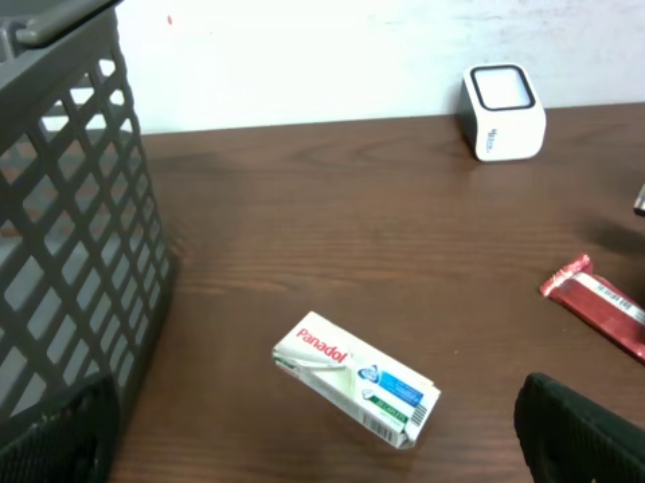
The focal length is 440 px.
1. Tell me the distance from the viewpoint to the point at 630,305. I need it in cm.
Around 38.7 centimeters
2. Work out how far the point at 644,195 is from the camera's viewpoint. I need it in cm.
Around 35.7 centimeters
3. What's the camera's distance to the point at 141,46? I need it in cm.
Around 60.7 centimeters
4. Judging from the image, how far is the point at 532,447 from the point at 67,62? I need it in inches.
Around 9.9 inches
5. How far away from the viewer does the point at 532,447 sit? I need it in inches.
Around 3.5 inches
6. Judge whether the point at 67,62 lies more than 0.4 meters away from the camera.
Nope
